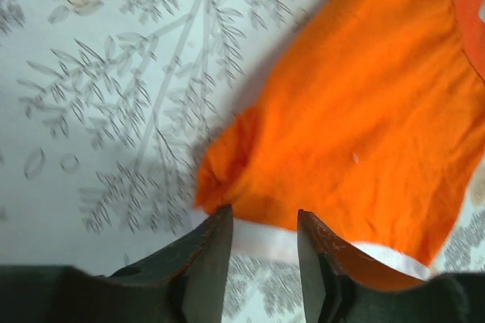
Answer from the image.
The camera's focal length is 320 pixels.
To center the gripper on the orange cloth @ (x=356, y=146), go left or right? -> right
tcp to the orange cloth along the approach axis, how far
Answer in centimeters. Round it. Don't use digits. -> five centimetres
